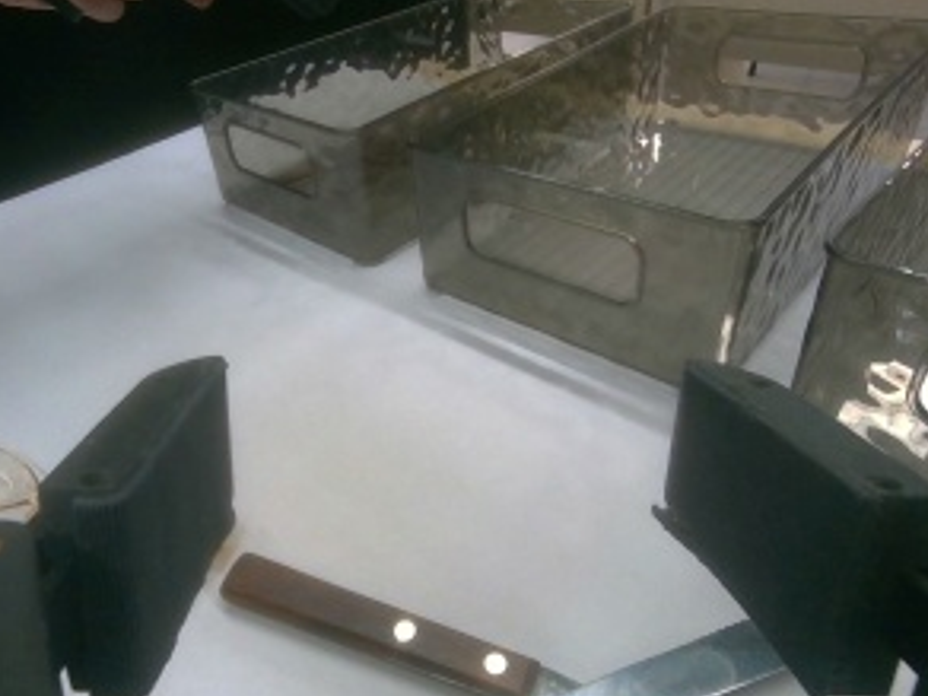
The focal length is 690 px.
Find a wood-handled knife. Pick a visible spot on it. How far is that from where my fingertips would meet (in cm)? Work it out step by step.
Where the fingertips would meet: pixel (441, 393), depth ~ 11.2 cm
Wood-handled knife: pixel (389, 624), depth ~ 19.9 cm
Ahead = object depth - fingertip depth = 19.9 - 11.2 = 8.7 cm
Right of the fingertips ~ -0.8 cm
Down from the fingertips ~ 7.2 cm
Total distance = sqrt(ahead**2 + right**2 + down**2) = sqrt(8.7**2 + (-0.8)**2 + 7.2**2) = 11.3 cm
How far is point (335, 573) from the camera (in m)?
0.225
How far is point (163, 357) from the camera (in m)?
0.334
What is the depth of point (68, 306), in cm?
38.1
